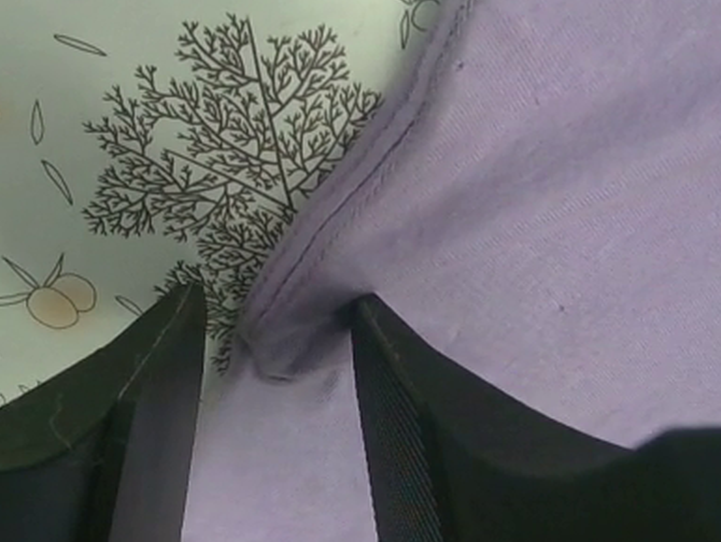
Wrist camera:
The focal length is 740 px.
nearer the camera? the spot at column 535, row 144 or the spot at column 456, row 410 the spot at column 456, row 410
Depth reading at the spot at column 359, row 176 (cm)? around 14 cm
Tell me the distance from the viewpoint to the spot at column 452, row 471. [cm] around 7 cm
